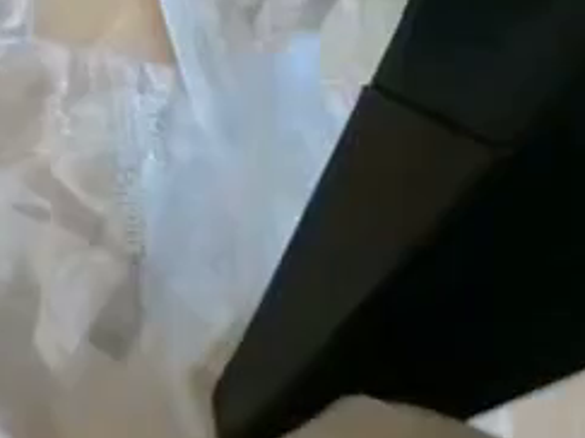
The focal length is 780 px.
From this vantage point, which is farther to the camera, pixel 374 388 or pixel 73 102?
pixel 73 102

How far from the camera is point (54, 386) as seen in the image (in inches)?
6.04

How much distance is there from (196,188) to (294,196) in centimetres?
2.9

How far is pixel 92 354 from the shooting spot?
0.527ft

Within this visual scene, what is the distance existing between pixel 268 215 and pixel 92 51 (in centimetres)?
6.0

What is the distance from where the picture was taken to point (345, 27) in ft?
0.820

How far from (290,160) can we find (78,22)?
6.4 cm

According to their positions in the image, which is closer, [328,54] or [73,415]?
[73,415]

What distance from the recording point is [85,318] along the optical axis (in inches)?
6.43

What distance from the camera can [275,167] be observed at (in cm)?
21.0

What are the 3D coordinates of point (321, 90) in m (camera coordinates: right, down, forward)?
(0.008, -0.037, 0.232)

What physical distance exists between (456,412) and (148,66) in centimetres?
14.6

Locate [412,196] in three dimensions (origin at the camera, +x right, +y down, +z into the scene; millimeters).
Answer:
(11, -2, 75)

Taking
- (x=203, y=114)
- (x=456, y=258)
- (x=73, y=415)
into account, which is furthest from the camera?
(x=203, y=114)

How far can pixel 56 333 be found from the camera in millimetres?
159

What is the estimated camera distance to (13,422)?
0.146 metres

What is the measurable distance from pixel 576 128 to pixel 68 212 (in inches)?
5.07

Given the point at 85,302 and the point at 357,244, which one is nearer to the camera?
the point at 357,244

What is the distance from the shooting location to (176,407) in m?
0.164

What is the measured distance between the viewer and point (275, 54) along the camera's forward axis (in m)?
0.229

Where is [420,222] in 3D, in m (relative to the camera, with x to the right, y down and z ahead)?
(0.012, 0.000, 0.073)

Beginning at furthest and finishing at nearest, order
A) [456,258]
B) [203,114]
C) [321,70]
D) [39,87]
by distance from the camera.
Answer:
[321,70], [203,114], [39,87], [456,258]

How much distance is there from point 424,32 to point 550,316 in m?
0.032
